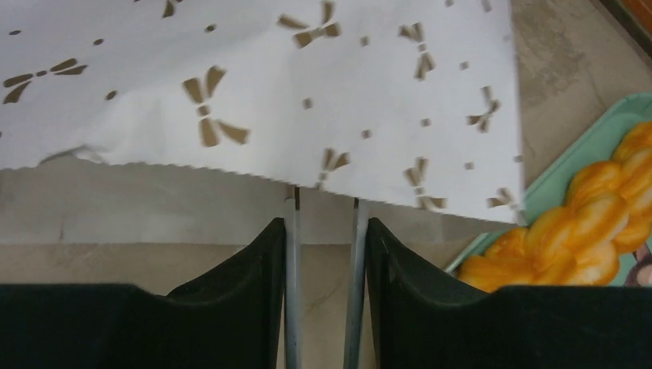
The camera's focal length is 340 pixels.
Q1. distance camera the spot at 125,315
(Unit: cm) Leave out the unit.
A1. 3.4

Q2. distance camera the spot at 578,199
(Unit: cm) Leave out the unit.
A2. 23.1

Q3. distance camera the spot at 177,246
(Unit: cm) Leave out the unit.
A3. 20.9

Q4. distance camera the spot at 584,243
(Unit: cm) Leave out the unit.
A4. 21.4

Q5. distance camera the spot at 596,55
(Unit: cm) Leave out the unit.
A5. 27.3

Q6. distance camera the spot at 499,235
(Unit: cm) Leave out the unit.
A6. 22.5

